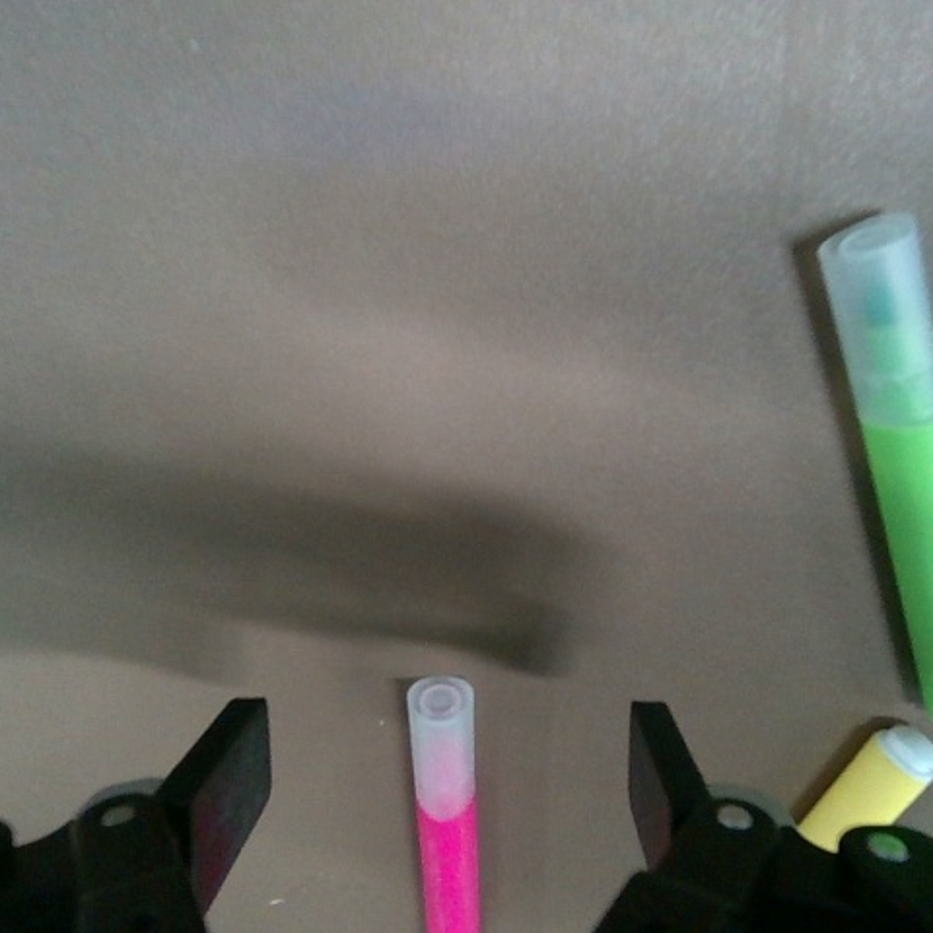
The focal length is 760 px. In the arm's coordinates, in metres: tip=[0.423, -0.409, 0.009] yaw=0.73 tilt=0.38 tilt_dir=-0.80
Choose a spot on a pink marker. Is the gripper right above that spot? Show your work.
Pink marker: pixel (440, 700)
Going straight down, the gripper lands at: (450, 716)
Gap right in the picture ≈ -0.002 m
Gap up in the picture ≈ 0.002 m
Picture right, in the arm's axes = (cos(yaw), sin(yaw)) = (cos(0.73), sin(0.73)) = (0.745, 0.667)
Picture up, in the arm's axes = (-sin(yaw), cos(yaw)) = (-0.667, 0.745)
Move = gap right × picture right + gap up × picture up = -0.002 × (0.745, 0.667) + 0.002 × (-0.667, 0.745) = (-0.003, 0.000) m
Goal = tip + move = (0.423, -0.409) + (-0.003, 0.000) = (0.420, -0.409) m
Length of the move = √((-0.003)² + 0.000²) = 0.003 m
Lined up (within 0.02 m)? 0.003 < 0.02, so yes
